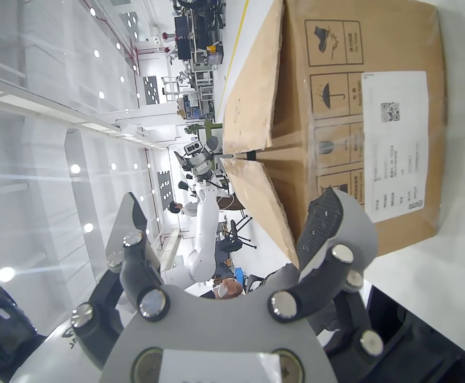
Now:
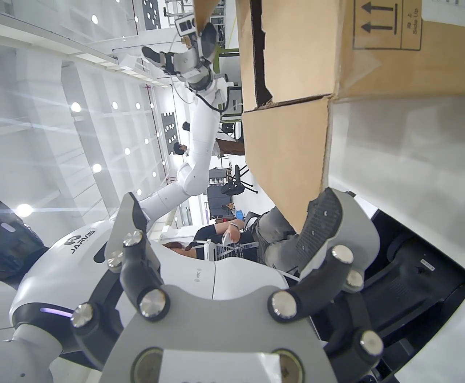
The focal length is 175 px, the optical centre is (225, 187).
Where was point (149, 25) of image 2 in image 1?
[149, 100]
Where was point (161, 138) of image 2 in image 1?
[156, 195]
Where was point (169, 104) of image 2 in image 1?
[165, 164]
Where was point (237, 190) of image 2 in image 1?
[235, 246]
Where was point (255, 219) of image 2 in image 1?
[259, 283]
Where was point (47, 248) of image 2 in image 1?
[42, 338]
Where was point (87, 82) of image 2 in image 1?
[89, 146]
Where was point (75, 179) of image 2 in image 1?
[63, 240]
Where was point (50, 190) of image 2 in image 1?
[36, 253]
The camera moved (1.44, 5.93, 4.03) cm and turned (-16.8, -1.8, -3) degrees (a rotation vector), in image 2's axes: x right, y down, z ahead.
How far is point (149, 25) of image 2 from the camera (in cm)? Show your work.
Same point in image 1: (149, 100)
Lens distortion: too large to triangulate
Depth by eye ≈ 492.8 cm
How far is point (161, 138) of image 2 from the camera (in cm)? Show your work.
Same point in image 1: (156, 195)
Lens distortion: small
With the camera's turn undone = (156, 195) rotated by (16.8, 1.8, 3) degrees = (161, 139)
Shift in y = 139 − 138 = 1 px, too small to triangulate
Depth by eye ≈ 687.4 cm
